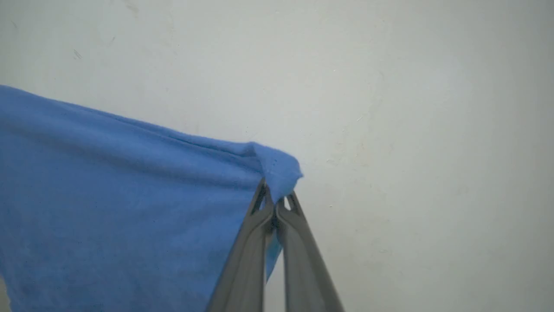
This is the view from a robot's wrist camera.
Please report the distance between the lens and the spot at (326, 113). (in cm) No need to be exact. The spot at (326, 113) lies at roughly 27cm from the camera.
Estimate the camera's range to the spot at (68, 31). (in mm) The spot at (68, 31) sits 306mm from the camera.
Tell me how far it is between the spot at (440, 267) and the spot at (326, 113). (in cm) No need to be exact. The actual distance between the spot at (440, 267) and the spot at (326, 113) is close to 27cm.
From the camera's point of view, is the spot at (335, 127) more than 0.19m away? Yes
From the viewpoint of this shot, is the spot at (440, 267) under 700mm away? Yes
